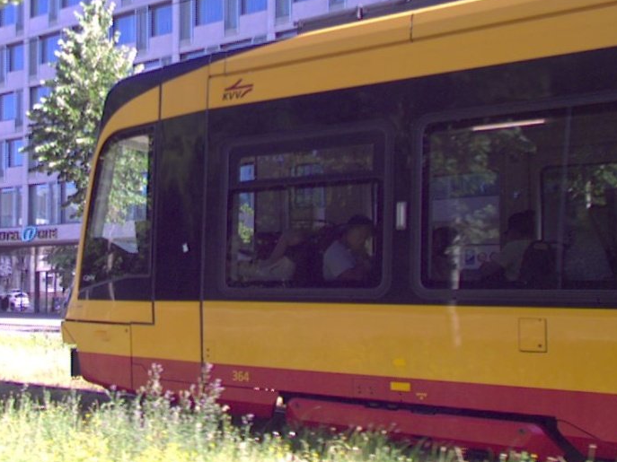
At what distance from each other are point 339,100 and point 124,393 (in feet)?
10.4

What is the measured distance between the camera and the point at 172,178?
9.02 metres

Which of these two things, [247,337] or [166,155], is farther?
[166,155]

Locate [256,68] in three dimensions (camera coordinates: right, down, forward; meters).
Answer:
(-0.44, -1.27, 7.31)

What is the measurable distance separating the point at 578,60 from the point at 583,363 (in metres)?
1.86

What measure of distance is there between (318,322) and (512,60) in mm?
2249

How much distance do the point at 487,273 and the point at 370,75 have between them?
1630 mm

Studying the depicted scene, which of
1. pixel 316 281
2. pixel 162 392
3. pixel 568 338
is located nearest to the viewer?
pixel 568 338

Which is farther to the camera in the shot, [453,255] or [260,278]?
[260,278]

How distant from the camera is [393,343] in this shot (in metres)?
6.56

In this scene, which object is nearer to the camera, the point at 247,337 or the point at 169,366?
the point at 169,366

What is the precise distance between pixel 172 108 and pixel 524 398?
373cm

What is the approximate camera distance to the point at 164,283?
7751 mm

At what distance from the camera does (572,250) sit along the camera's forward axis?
606cm

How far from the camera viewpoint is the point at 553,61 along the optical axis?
6186 mm

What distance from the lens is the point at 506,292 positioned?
618cm

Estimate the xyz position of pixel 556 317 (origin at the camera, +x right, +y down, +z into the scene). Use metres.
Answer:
(1.53, 0.54, 6.01)

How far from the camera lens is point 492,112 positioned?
6.40 metres

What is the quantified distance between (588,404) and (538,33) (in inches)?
91.6

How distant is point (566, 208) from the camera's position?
6.08 meters

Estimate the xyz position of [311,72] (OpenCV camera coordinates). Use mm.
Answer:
(-3, -1199, 7106)

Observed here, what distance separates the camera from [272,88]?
24.0 ft

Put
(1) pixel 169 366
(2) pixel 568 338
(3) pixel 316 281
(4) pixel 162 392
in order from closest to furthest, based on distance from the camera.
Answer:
(2) pixel 568 338, (1) pixel 169 366, (3) pixel 316 281, (4) pixel 162 392
